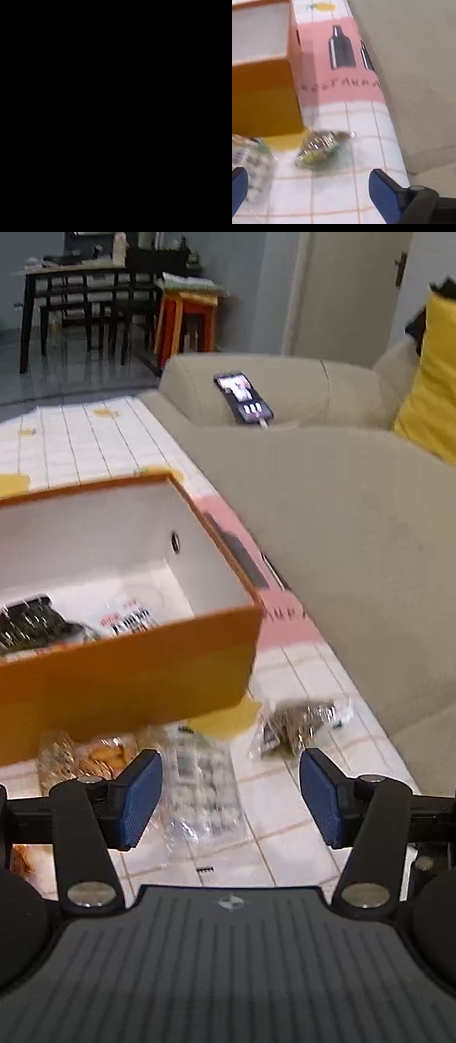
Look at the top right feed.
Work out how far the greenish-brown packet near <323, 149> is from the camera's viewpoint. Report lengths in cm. Around 29 cm.
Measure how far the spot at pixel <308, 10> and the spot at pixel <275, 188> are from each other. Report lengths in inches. I get 20 in.
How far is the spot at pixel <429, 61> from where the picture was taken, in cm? That's 48 cm.
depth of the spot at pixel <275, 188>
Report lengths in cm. Maybe 30 cm.
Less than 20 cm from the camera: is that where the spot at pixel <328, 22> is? nope
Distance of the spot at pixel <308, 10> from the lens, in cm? About 67 cm.
